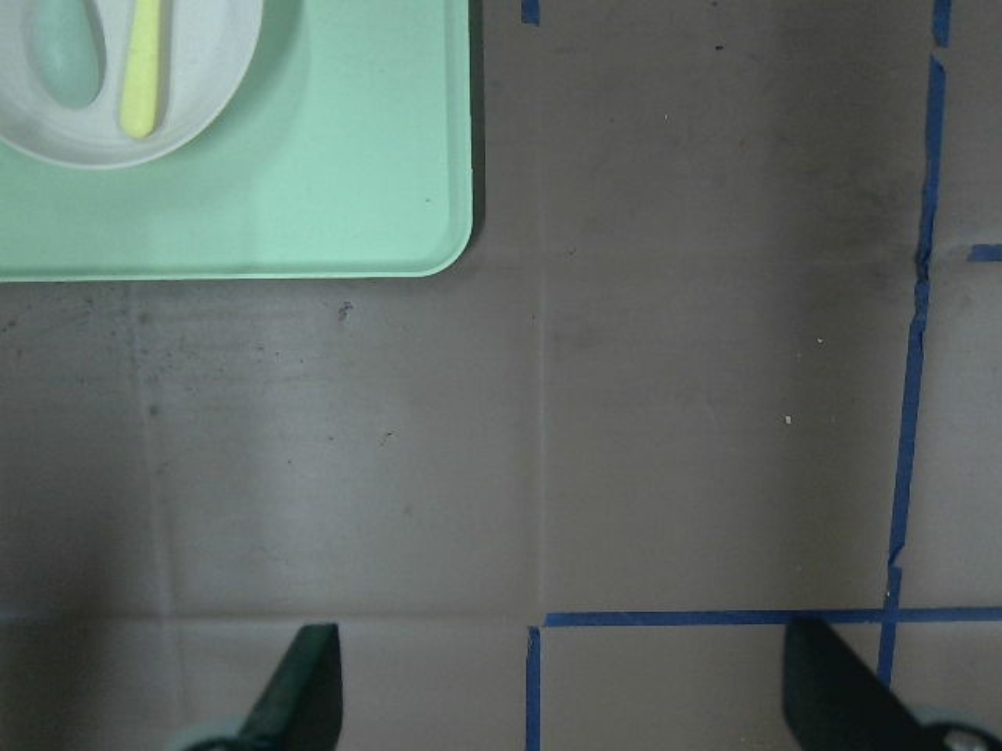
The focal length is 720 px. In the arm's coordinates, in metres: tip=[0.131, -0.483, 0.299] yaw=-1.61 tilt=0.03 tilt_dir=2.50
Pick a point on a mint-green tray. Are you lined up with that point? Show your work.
Mint-green tray: at (332, 168)
Going straight down, the gripper lands at: (534, 411)
Error right in the image ≈ -0.117 m
Error up in the image ≈ 0.151 m
Image right, in the arm's axes = (cos(yaw), sin(yaw)) = (cos(-1.61), sin(-1.61)) = (-0.039, -0.999)
Image up, in the arm's axes = (-sin(yaw), cos(yaw)) = (0.999, -0.039)
Move = error right × image right + error up × image up = -0.117 × (-0.039, -0.999) + 0.151 × (0.999, -0.039) = (0.155, 0.111) m
Goal = tip + move = (0.131, -0.483) + (0.155, 0.111) = (0.286, -0.372) m
Distance to move = √(0.155² + 0.111²) = 0.191 m
Lined up (within 0.02 m)? 0.191 ≥ 0.02, so no
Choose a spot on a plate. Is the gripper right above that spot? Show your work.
Plate: at (210, 43)
Going straight down, the gripper lands at: (534, 411)
Error right in the image ≈ -0.184 m
Error up in the image ≈ 0.222 m
Image right, in the arm's axes = (cos(yaw), sin(yaw)) = (cos(-1.61), sin(-1.61)) = (-0.039, -0.999)
Image up, in the arm's axes = (-sin(yaw), cos(yaw)) = (0.999, -0.039)
Move = error right × image right + error up × image up = -0.184 × (-0.039, -0.999) + 0.222 × (0.999, -0.039) = (0.229, 0.175) m
Goal = tip + move = (0.131, -0.483) + (0.229, 0.175) = (0.360, -0.308) m
Distance to move = √(0.229² + 0.175²) = 0.288 m
Lined up (within 0.02 m)? 0.288 ≥ 0.02, so no
